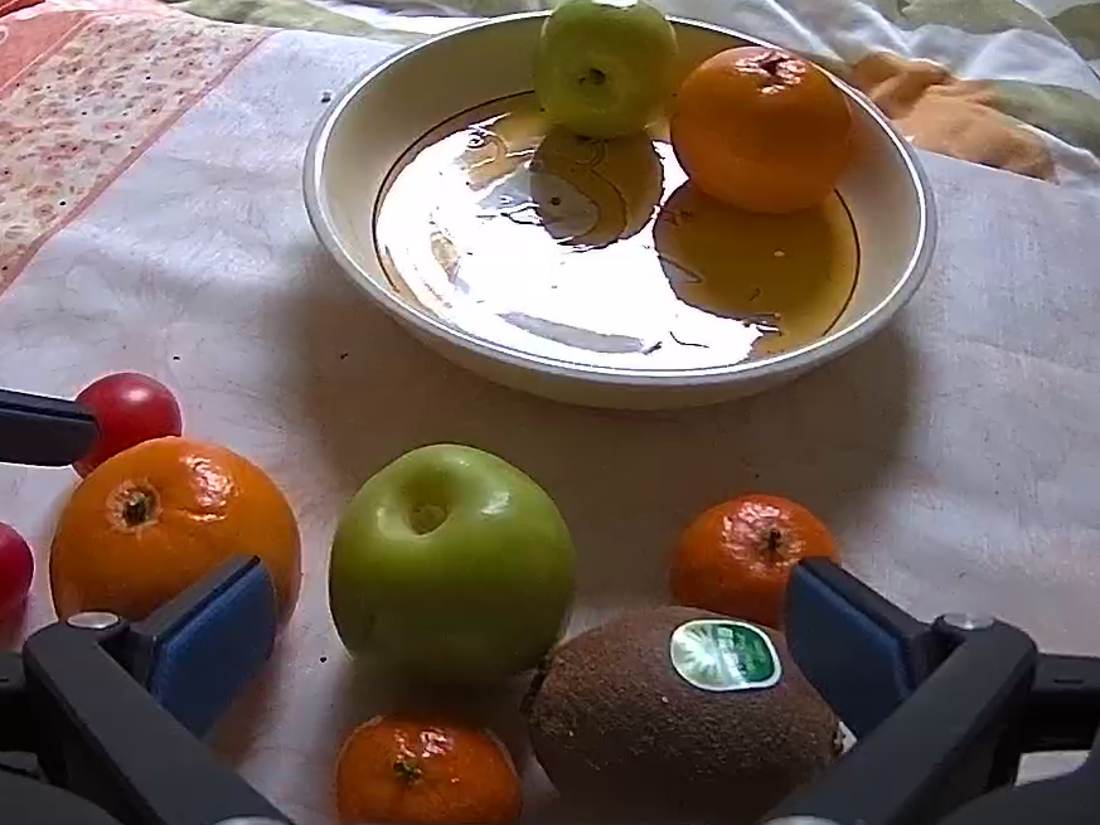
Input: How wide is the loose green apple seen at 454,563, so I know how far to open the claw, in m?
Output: roughly 0.049 m
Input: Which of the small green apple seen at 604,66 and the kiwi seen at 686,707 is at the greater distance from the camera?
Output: I think the small green apple.
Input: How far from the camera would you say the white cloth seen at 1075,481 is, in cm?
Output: Approximately 24.1 cm.
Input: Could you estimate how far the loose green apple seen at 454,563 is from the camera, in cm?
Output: 17.6 cm, roughly.
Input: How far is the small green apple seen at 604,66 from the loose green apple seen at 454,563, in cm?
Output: Somewhere around 19.7 cm.
